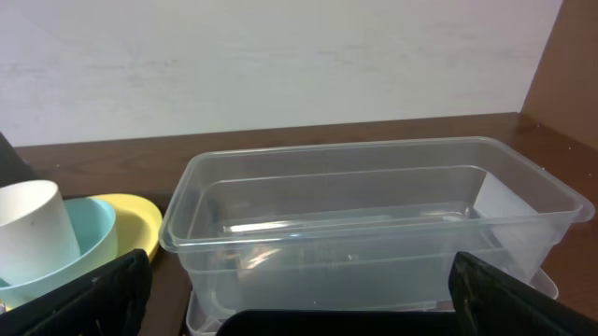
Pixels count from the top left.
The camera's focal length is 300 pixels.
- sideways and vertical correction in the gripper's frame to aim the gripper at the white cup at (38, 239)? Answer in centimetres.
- 22.4 centimetres to the left, then 9.4 centimetres down.
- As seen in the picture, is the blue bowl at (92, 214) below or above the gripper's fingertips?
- Above.
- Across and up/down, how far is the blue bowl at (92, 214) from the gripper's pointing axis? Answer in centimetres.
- 22.9 centimetres to the left, then 11.6 centimetres down.
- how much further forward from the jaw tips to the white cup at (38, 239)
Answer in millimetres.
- Around 136 millimetres.
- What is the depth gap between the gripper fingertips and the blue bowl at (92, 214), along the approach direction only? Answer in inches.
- Around 8.2 inches.
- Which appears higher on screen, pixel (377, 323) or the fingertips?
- The fingertips.
